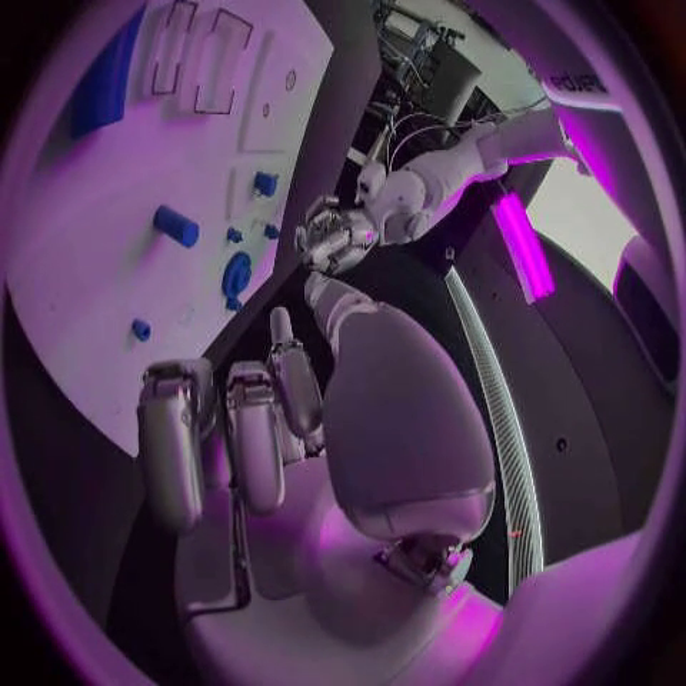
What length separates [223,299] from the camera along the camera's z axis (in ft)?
0.87

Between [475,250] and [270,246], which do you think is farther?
[475,250]

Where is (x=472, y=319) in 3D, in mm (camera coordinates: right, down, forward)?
(1635, -233, 1995)

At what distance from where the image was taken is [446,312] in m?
2.15

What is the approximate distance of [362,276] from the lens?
169.4cm

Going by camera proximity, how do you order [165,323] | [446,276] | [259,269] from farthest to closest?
[446,276], [259,269], [165,323]

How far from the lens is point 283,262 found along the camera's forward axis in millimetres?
490

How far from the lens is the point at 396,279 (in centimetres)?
197.1

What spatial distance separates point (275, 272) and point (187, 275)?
1.008ft

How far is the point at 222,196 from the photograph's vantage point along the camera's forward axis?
163 millimetres

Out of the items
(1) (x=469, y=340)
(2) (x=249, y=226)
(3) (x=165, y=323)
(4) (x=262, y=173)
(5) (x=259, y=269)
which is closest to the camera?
(3) (x=165, y=323)

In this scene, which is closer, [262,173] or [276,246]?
[262,173]

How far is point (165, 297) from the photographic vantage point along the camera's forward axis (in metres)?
0.14

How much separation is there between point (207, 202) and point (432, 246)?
323.2 centimetres

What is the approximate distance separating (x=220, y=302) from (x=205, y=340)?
53 mm

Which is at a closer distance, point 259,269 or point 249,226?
point 249,226

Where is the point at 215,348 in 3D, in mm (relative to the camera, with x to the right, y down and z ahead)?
(-214, 6, 298)

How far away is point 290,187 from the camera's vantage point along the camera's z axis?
314 mm

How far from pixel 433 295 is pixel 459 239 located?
1159 mm

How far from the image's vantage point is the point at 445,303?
2284 mm

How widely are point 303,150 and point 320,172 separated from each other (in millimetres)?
162

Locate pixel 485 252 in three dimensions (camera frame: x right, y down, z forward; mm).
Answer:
(2035, -1007, 2080)

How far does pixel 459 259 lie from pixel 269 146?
3.35m
